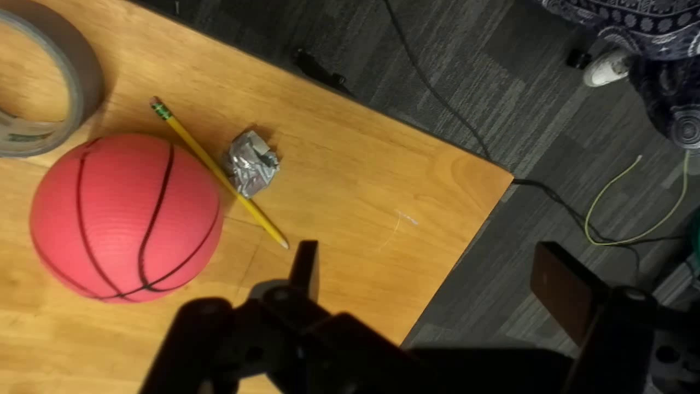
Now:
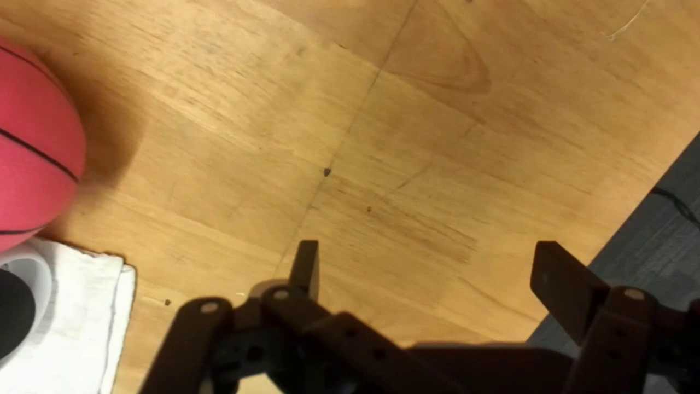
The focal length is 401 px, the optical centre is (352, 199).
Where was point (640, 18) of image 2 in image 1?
[393, 237]
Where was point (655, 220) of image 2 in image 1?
[531, 205]
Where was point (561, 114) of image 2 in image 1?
[358, 286]
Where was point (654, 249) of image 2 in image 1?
[532, 227]
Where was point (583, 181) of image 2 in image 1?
[381, 314]
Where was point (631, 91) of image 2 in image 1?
[398, 269]
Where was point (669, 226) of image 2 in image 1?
[542, 208]
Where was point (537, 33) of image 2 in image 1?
[333, 254]
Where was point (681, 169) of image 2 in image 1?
[548, 164]
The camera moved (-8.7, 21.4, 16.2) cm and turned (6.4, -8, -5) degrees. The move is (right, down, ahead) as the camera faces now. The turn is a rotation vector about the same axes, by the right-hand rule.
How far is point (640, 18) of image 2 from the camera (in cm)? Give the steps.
Same point in image 1: (393, 237)
Lens distortion: small
Without the rotation = (393, 237) rotated by (-6.4, 8, 5) degrees = (446, 290)
Shift in y = 290 - 18 = 272 px
Pixels from centre = 290 - 199 = 91 px
Depth = (focal length * move down - pixels from centre * move ahead) / shift = (401 * 21.4 - 91 * 16.2) / 272 = (8581.4 - 1474.2) / 272 = 7107.2 / 272 = 26.1 cm
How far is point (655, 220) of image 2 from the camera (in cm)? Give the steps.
Same point in image 1: (531, 205)
Lens distortion: small
Without the rotation = (531, 205) rotated by (-6.4, 8, 5) degrees = (602, 272)
Shift in x = 602 - 655 = -53 px
Pixels from centre = 602 - 352 = 250 px
Depth = (focal length * move right - pixels from centre * move ahead) / shift = (401 * (-8.7) - 250 * 16.2) / (-53) = (-3488.7 - 4050) / (-53) = -7538.7 / (-53) = 142.2 cm
